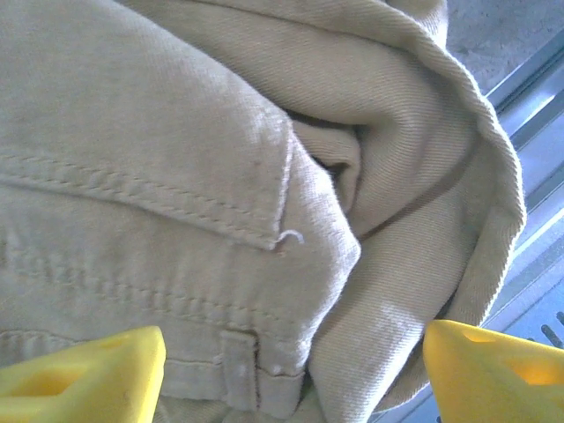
For the TCP to aim directly at the trousers near [177, 131], the required in-plane correction is 1.4 inches to the left and 1.9 inches up.
Projected onto the approach axis, the distance from the fingertips to the trousers near [177, 131] comes to 1.5 inches.
